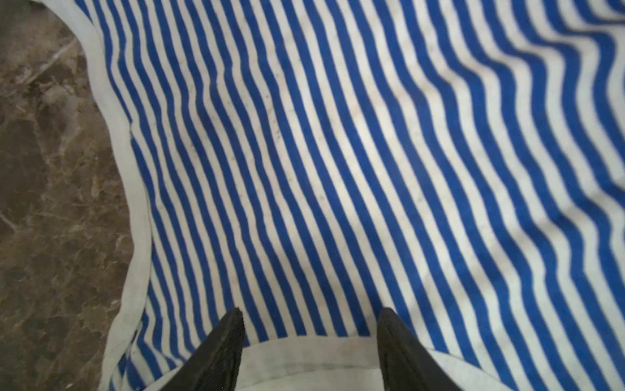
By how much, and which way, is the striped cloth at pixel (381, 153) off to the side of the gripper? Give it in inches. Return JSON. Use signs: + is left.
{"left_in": -1.2}

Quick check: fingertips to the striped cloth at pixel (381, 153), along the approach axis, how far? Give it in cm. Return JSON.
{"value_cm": 3.2}

